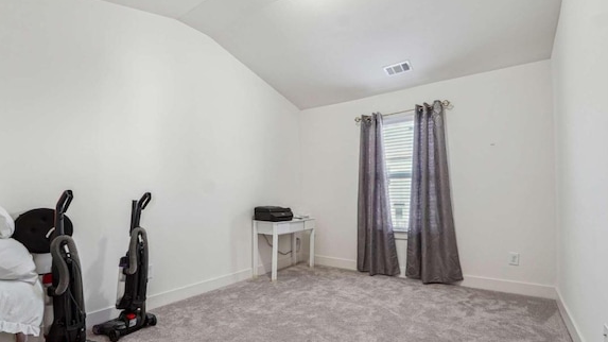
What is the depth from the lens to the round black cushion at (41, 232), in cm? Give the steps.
Edges: (13, 231), (73, 231)
True size across the line of sight ~ 38.0 cm
Apparent size = 73 - 13 = 60 px
Focal length ~ 300 px
Distance = focal length * true size / apparent size = 300 * 38.0 / 60 = 190.0 cm
